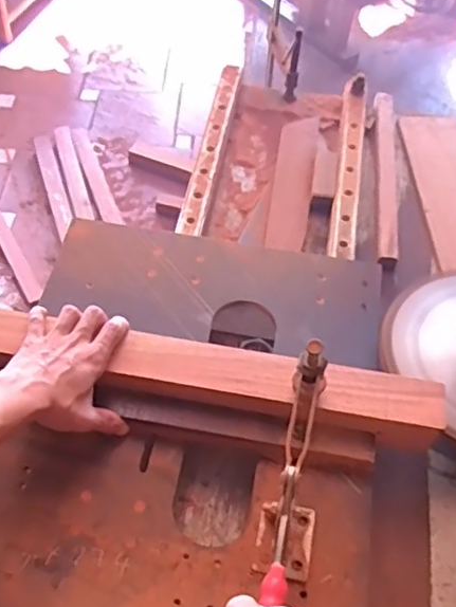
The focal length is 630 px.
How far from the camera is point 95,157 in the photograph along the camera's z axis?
2222 millimetres

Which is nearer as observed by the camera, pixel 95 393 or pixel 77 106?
pixel 95 393

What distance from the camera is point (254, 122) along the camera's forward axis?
3.524 ft

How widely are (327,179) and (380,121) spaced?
17.8 centimetres

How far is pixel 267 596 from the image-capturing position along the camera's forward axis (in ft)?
1.56

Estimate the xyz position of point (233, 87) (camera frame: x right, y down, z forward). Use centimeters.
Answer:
(0.6, -34.5, 107.0)

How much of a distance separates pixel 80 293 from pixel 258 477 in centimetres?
30.5

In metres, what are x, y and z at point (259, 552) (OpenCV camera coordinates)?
(0.030, 0.234, 0.576)

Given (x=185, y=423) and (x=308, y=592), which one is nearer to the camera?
(x=308, y=592)

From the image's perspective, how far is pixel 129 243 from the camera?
31.89 inches

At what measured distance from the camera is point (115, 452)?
0.64 meters

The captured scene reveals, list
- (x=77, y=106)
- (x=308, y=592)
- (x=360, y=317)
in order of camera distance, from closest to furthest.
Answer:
(x=308, y=592) → (x=360, y=317) → (x=77, y=106)

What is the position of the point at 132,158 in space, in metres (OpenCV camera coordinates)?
(-0.332, -0.497, 2.240)

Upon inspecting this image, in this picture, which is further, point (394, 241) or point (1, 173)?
point (1, 173)

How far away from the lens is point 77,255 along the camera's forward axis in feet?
2.62

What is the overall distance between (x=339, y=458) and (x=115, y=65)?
7.617 feet

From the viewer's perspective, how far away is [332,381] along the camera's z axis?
640 mm

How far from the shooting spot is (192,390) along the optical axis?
636 millimetres

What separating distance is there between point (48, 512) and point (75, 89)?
2177 mm

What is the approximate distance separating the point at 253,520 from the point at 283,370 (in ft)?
0.52

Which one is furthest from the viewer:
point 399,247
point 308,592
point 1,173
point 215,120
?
point 1,173

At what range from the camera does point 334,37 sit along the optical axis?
262.8cm

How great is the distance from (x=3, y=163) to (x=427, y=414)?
1.93 meters
